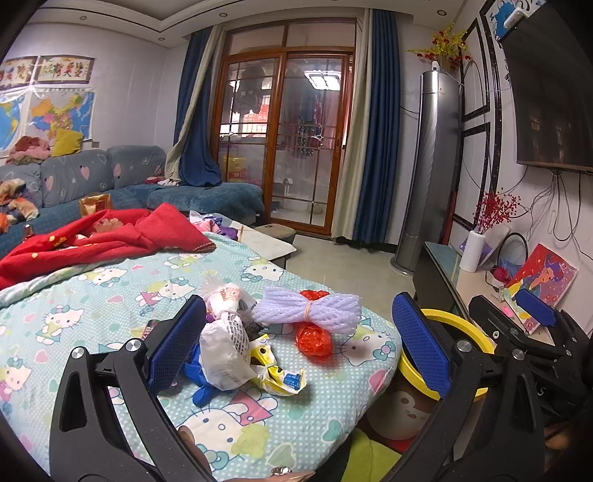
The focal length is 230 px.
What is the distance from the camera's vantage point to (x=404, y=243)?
5.899ft

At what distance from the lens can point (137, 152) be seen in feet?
7.331

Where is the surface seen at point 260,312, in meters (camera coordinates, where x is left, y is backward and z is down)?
(0.048, -0.298, 0.103)

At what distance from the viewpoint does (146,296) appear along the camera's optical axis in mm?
343

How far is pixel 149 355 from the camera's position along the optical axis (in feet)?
0.210

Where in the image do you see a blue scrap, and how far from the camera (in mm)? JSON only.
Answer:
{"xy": [202, 391], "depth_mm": 191}

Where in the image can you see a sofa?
(93, 178)

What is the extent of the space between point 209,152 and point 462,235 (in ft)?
9.229

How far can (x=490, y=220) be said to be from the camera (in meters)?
0.790

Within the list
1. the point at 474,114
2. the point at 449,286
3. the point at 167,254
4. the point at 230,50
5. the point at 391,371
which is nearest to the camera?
the point at 391,371

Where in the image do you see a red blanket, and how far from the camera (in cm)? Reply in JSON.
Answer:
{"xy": [104, 237], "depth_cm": 42.6}

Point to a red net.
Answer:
[313, 337]

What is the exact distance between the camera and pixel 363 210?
2039 mm

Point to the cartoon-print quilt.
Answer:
(93, 304)

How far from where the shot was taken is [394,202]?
205.1cm

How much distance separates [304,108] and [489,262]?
7.539ft

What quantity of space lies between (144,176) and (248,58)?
196.7cm

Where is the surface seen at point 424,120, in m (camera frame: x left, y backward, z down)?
(-1.045, -1.476, -0.946)

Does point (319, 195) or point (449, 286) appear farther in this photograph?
point (319, 195)

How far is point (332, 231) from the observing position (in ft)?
7.393

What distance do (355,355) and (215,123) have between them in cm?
293.6

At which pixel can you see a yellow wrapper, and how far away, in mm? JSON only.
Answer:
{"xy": [274, 375], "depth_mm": 216}

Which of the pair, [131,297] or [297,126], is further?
[297,126]
